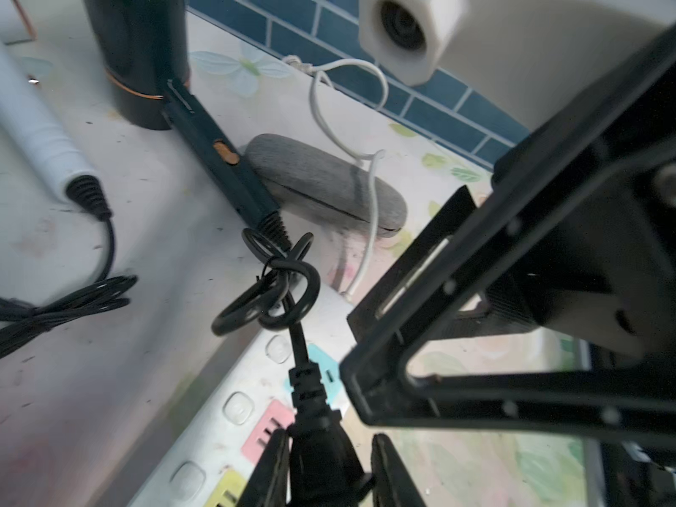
Operator: depth from camera for the spot at pixel (219, 111)
I need it in cm. Roughly is fine. Answer in JSON.
Robot: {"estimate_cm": 29}
Operator: What distance is there between the spot at pixel (219, 111) and the spot at pixel (298, 463) (cm)? Roughly is fine. Answer in JSON.
Robot: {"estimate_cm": 30}
Operator: In this image, which is closer: the spot at pixel (45, 178) or the spot at pixel (298, 463)? Answer in JSON.
Robot: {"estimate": "spot at pixel (298, 463)"}
Operator: Which of the spot at pixel (270, 344) or the spot at pixel (129, 72) is the shorter distance from the camera? Answer in JSON.
Robot: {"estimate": "spot at pixel (270, 344)"}
Operator: Given the spot at pixel (61, 137) and the spot at pixel (56, 104), return the one closer to the camera. Answer in JSON.
Robot: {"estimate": "spot at pixel (61, 137)"}
Operator: If you stretched a string from the spot at pixel (45, 178) straight to the spot at pixel (270, 344), how long would it be (cm)? Roughly is fine. Answer in JSON.
Robot: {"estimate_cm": 19}
Operator: What's the distance between the spot at pixel (56, 104) and the spot at pixel (61, 137) (cm)? Roughly is fine. Answer in JSON.
Robot: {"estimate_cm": 7}
